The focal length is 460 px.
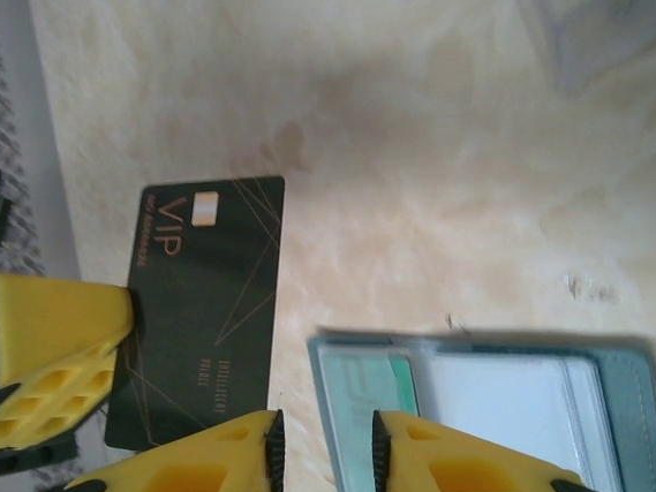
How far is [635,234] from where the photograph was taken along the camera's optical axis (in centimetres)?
13.0

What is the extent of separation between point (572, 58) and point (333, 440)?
202mm

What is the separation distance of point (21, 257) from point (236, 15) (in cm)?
57.0

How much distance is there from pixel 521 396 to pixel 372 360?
2.73 inches

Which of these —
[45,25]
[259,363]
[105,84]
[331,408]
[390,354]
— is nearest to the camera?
[259,363]

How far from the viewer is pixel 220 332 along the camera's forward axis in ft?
0.440

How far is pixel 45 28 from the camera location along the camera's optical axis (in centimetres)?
56.9

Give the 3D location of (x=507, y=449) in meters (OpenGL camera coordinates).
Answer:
(0.029, -0.033, -0.071)

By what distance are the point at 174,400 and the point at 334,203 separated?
123mm

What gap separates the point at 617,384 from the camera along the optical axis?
13.3cm

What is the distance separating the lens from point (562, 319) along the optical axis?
0.149 meters

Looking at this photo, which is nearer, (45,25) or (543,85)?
(543,85)

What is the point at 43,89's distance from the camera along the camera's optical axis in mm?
633

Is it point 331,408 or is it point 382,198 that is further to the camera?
point 331,408

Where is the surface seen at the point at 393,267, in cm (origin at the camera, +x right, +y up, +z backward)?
(2.9, -1.0, -20.1)

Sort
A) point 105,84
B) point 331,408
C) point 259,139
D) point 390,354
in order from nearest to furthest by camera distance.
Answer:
1. point 390,354
2. point 331,408
3. point 259,139
4. point 105,84

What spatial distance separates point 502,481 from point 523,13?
0.139 meters

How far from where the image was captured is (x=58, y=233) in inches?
26.52

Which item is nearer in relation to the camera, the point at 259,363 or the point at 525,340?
the point at 259,363

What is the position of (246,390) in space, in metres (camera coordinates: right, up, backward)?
(-0.023, -0.041, -0.127)

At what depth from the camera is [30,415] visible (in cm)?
14.0

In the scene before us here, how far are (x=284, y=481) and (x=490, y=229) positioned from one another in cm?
23.6

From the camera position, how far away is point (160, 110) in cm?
35.6
